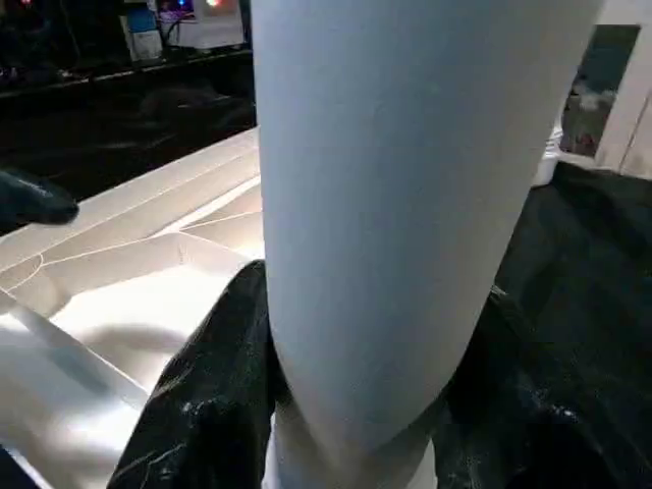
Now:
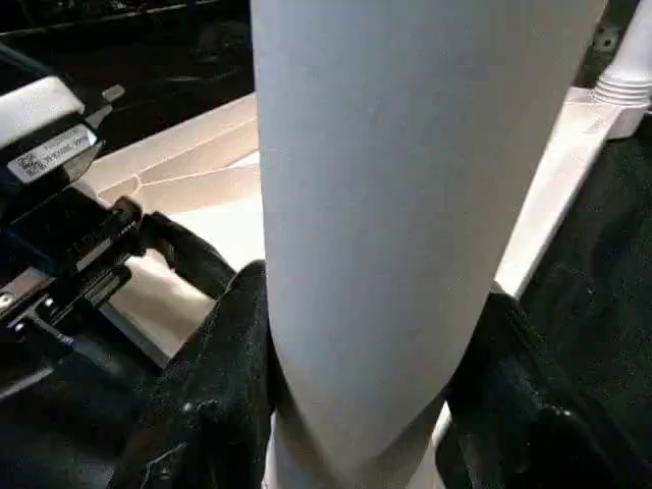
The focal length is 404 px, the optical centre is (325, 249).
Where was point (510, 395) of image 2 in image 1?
on the gripper
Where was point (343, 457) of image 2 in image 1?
moved
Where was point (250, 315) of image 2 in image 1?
on the gripper
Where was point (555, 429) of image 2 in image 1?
on the gripper
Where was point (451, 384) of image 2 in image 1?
on the gripper
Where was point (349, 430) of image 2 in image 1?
moved
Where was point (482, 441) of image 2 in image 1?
on the gripper
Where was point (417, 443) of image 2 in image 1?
on the gripper
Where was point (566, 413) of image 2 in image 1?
on the gripper
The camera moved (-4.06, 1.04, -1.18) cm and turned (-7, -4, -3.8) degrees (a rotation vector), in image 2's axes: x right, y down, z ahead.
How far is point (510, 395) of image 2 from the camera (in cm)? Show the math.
Same point in image 1: it moves with the camera, so can't triangulate
Depth ~ 6.0 cm
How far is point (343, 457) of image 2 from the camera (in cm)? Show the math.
Same point in image 1: it moved, so can't triangulate
Depth ~ 7.8 cm
